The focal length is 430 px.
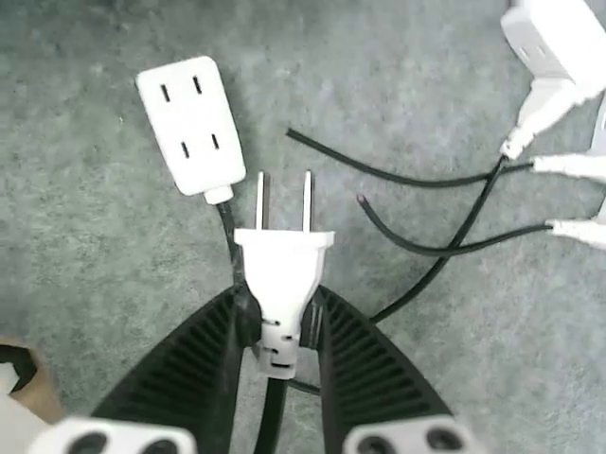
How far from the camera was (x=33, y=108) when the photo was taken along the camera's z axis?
0.168 meters

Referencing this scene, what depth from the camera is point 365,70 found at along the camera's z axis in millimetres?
189

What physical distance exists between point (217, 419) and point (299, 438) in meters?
0.183

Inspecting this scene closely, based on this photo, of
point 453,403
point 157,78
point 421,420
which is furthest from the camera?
point 453,403

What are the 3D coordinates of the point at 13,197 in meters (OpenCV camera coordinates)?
(-0.123, -0.012, 0.176)

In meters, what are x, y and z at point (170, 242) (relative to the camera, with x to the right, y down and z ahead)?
(-0.064, 0.007, 0.195)

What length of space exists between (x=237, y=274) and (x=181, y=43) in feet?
0.340

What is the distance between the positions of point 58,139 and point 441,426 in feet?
0.570

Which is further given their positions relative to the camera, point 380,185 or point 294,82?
point 380,185

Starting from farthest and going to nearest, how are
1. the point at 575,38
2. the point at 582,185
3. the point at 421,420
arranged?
the point at 582,185 > the point at 575,38 > the point at 421,420

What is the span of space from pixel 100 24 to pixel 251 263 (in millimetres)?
121

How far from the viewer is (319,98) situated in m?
0.189

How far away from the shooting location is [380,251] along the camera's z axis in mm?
219

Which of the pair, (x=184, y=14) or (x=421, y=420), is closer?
(x=421, y=420)

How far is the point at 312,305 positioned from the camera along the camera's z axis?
0.370ft

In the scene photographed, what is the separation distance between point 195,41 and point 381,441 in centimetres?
16.1

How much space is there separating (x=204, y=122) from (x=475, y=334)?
0.189 m

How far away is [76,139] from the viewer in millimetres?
174

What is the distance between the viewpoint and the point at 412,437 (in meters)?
0.072

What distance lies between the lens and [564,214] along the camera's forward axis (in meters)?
0.236

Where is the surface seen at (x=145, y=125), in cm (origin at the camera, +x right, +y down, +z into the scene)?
(-6.9, -4.2, 17.8)

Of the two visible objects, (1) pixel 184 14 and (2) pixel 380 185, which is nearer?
(1) pixel 184 14

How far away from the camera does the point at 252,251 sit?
4.30 inches
